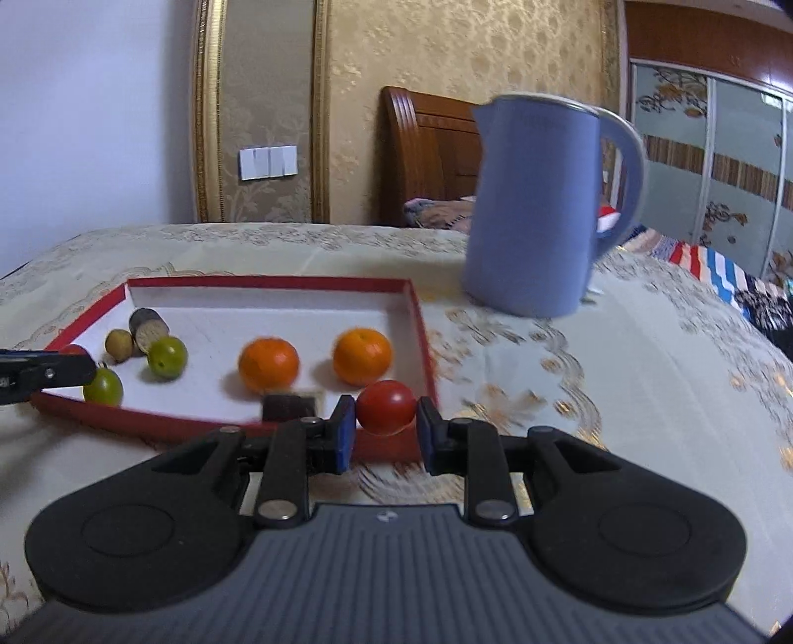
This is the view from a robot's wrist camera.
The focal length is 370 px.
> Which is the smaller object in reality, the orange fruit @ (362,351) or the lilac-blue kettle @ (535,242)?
the orange fruit
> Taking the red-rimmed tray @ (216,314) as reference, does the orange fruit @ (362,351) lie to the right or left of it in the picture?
right
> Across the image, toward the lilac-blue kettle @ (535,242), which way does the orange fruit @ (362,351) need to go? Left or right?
right
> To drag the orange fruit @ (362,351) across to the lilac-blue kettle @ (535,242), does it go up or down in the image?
up
